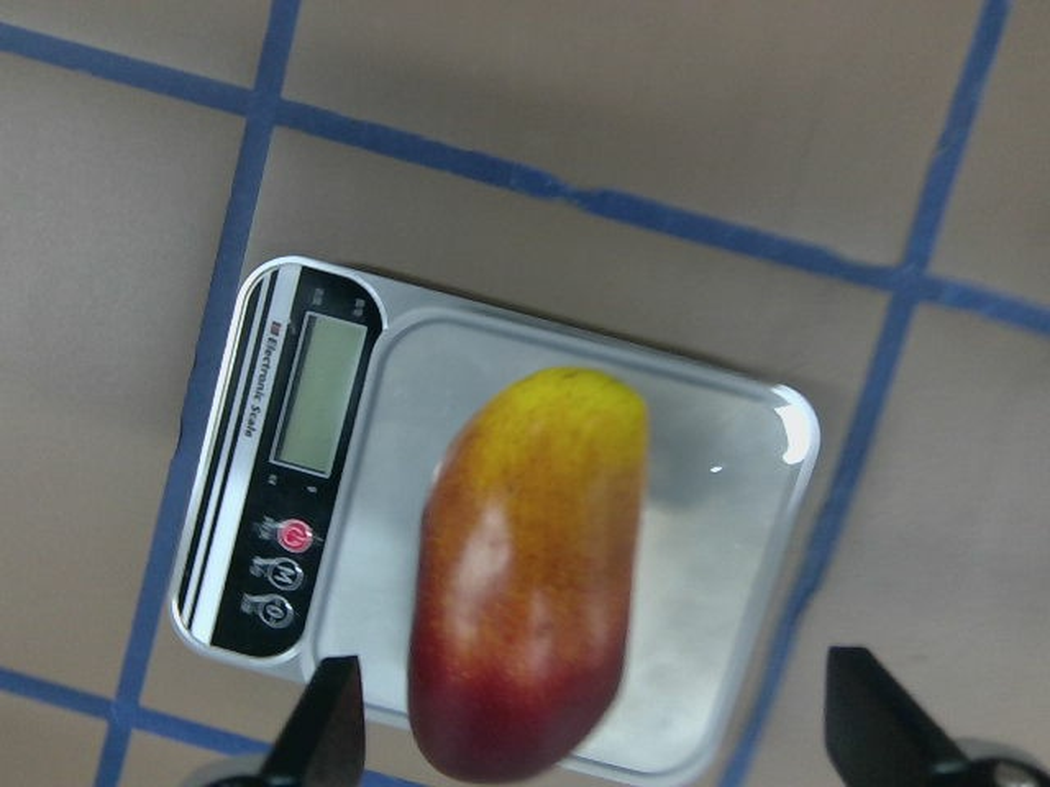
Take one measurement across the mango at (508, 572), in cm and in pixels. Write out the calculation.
Real size ≈ 5.8 cm
Endpoints: (418, 561), (630, 587)
Size in pixels = √((630 − 418)² + (587 − 561)²) = 214 px
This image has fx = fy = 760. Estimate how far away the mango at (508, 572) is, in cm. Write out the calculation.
Depth = focal length × real size / size in pixels = 760 × 5.8 / 214 = 20.6 cm
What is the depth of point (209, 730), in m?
0.30
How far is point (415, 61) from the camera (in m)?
0.27
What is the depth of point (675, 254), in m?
0.28
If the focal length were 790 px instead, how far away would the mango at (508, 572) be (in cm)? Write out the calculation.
Depth = focal length × real size / size in pixels = 790 × 5.8 / 214 = 21.4 cm
